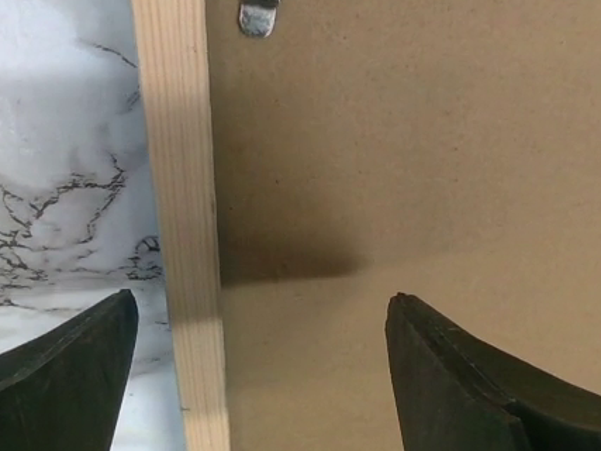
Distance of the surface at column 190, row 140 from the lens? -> about 122 mm
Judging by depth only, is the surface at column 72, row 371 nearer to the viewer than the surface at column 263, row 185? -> yes
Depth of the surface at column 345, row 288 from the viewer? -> about 172 mm
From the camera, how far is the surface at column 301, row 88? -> about 138 mm
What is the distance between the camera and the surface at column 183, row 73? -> about 115 mm
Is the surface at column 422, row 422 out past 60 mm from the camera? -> yes
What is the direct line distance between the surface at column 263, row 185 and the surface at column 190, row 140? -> about 32 mm
